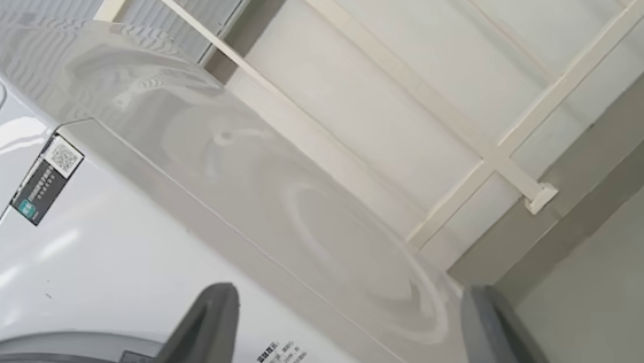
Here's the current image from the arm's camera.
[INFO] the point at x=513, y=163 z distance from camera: 115.7 cm.
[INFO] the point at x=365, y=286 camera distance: 49.3 cm.
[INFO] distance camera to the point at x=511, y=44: 114.3 cm.
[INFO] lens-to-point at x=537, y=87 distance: 116.6 cm.
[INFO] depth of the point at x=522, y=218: 117.5 cm.
